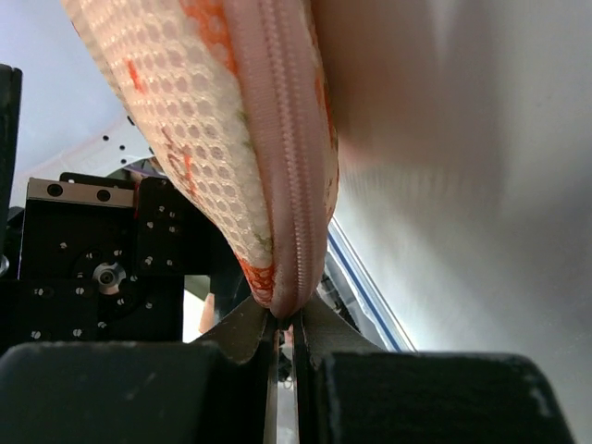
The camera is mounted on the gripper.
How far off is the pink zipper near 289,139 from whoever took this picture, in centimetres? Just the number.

8.6

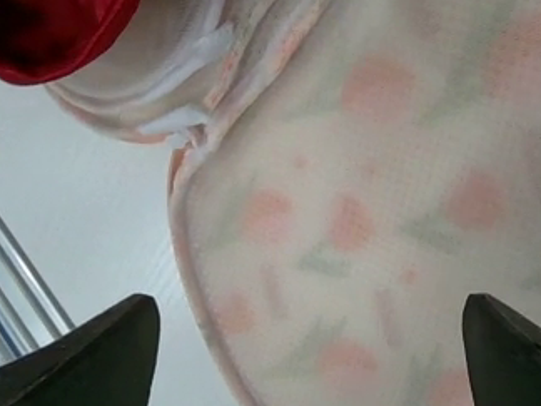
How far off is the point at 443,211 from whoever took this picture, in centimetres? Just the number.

20.4

